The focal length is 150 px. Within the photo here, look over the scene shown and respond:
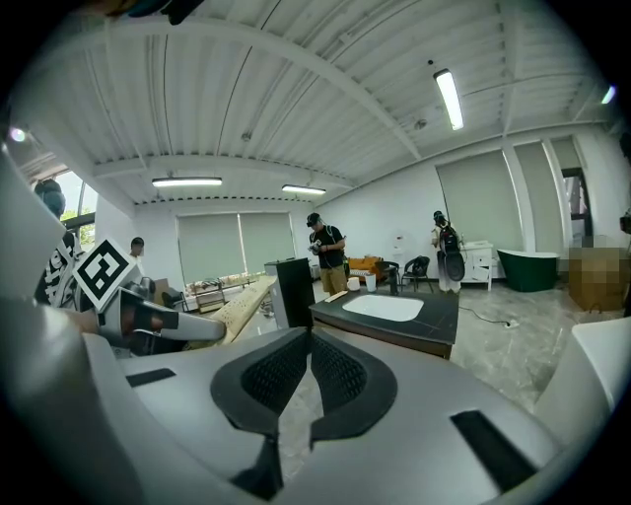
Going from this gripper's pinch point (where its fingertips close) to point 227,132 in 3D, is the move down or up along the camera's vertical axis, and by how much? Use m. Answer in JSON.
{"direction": "up", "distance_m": 1.670}

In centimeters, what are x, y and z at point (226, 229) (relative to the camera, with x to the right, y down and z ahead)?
(-247.9, -67.6, 381.6)

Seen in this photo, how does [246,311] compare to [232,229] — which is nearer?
[246,311]

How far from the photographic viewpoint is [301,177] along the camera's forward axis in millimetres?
2901

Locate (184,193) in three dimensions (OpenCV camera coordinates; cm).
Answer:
(-303.1, -139.5, 270.2)

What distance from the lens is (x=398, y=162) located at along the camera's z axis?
281.8cm

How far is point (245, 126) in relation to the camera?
4.915 ft

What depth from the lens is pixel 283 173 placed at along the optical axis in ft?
8.62

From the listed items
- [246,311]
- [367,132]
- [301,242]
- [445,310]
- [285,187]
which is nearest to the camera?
[246,311]

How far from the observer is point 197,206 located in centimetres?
322.0

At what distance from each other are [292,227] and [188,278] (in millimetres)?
3436

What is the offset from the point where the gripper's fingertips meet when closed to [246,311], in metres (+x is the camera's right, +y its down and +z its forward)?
(-0.082, 0.024, 0.074)

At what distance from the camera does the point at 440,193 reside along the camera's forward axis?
246.6 centimetres

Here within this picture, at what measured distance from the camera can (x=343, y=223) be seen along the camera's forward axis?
4451 mm

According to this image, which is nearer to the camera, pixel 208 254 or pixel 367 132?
pixel 367 132

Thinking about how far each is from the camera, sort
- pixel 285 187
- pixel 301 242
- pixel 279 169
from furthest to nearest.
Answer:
pixel 301 242
pixel 285 187
pixel 279 169

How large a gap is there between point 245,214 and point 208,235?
4.037 ft

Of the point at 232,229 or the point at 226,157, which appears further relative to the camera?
the point at 232,229

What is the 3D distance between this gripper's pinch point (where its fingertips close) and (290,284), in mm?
1324

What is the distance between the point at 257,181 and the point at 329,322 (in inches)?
136.01

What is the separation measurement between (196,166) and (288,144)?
1.48 meters

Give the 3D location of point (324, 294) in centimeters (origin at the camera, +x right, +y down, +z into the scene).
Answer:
(25.8, 101.3, 358.2)

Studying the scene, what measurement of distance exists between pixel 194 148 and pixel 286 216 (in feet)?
11.32

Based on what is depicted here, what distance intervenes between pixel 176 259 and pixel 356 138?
4.73m

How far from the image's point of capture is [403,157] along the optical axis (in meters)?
2.71

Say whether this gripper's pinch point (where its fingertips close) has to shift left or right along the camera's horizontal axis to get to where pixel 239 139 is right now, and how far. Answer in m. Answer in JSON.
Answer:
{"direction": "left", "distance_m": 1.077}

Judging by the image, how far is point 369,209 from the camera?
12.382 feet
